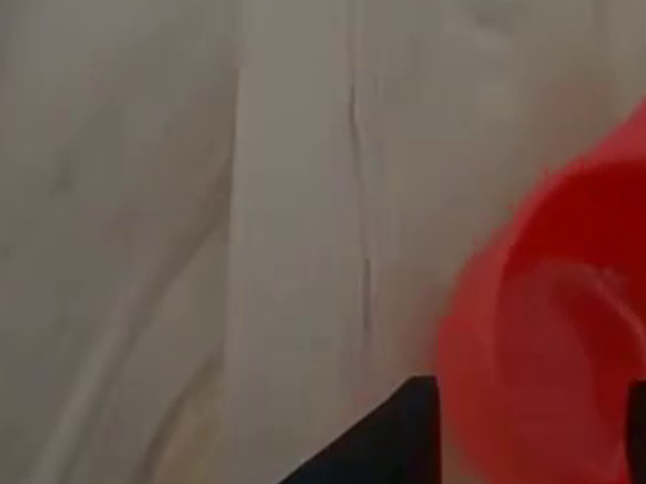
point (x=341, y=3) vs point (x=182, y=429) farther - Point (x=341, y=3).
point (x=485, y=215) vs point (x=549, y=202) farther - Point (x=485, y=215).
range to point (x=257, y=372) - 151 mm.
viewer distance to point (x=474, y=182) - 172 mm.
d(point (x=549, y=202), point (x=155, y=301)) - 80 mm.
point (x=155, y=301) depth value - 151 mm.
